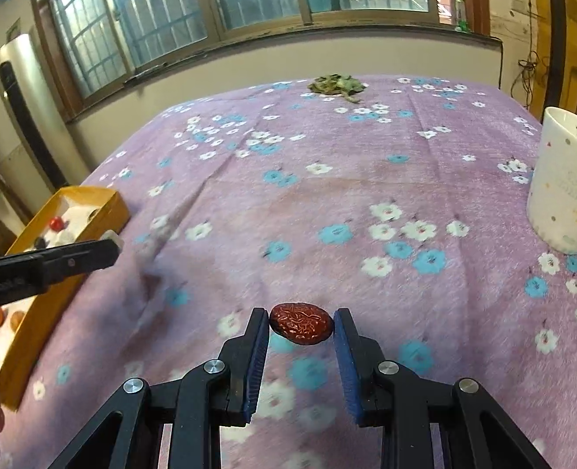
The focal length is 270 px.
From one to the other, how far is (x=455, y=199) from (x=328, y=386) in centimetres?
19.4

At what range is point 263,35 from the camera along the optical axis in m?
1.008

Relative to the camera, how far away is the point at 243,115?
46.9 centimetres

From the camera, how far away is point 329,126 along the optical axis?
0.357 metres

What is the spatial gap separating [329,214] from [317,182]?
48 millimetres

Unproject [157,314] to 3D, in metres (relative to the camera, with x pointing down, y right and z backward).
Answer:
(0.062, -0.104, -0.190)

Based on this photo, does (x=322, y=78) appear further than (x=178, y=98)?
No

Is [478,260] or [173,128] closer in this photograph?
[478,260]

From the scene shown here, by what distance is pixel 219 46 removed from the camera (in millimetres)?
1055

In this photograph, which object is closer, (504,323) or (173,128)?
(504,323)

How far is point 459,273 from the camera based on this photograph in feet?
0.535

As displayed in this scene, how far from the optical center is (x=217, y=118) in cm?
49.0

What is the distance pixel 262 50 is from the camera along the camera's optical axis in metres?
1.042

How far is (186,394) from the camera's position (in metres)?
0.062

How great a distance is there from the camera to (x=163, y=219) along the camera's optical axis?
0.256 meters

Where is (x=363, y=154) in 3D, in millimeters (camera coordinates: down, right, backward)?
(-92, 84, -291)

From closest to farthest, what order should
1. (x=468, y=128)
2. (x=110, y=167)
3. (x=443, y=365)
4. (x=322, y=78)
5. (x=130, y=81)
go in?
(x=443, y=365), (x=468, y=128), (x=110, y=167), (x=322, y=78), (x=130, y=81)

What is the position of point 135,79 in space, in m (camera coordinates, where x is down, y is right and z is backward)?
(-0.883, -0.872, -1.170)

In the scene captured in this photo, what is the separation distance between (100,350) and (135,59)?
6.016ft

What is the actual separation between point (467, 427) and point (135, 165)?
53.0cm

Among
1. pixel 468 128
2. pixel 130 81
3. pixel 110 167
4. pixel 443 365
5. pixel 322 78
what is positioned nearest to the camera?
pixel 443 365

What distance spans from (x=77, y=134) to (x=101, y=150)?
0.945ft

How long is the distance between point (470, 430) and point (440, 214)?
19.5cm
